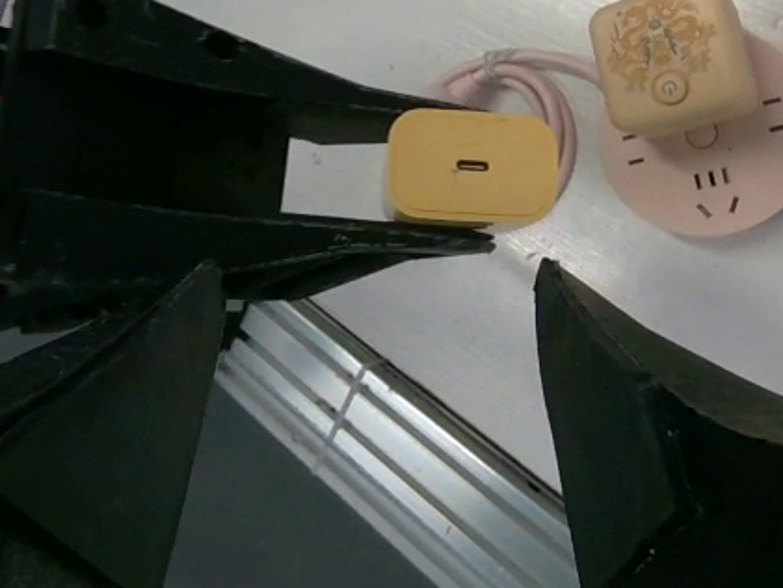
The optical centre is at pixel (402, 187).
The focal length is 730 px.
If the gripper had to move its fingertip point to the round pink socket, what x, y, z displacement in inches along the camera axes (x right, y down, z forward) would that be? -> (6.1, -0.8, 7.9)
